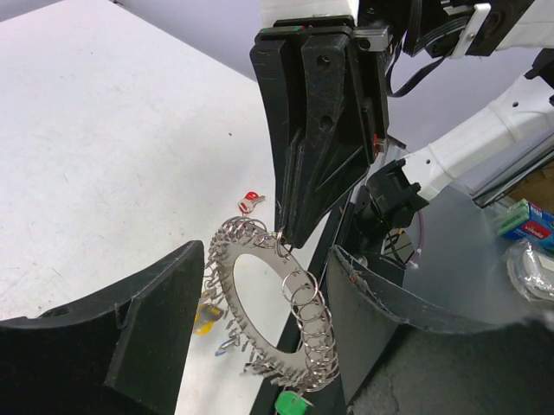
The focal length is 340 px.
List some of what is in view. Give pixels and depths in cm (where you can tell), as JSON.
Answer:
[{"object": "red key", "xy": [252, 201], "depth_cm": 57.4}, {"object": "keyring", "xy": [305, 304]}, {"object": "yellow key", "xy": [204, 318]}]

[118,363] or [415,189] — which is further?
[415,189]

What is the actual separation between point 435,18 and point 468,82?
1.710ft

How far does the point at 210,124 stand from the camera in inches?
25.43

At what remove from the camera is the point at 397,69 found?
27.78 inches

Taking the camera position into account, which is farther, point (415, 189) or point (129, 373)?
point (415, 189)

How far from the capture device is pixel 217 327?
44.1 centimetres

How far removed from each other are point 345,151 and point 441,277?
1.655ft

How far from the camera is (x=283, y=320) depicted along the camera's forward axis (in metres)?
0.48

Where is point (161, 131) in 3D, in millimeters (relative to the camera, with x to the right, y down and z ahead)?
(-200, -140, 597)

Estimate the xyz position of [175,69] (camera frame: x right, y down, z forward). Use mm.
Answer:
(-209, -296, 707)

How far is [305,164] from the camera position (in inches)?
8.08

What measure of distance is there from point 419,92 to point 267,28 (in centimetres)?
62.4

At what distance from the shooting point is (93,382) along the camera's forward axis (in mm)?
63

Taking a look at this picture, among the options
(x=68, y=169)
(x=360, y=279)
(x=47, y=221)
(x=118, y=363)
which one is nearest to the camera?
(x=118, y=363)

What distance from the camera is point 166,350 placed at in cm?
10.1

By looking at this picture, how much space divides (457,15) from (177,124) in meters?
0.49

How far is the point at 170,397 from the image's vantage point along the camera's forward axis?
106 mm
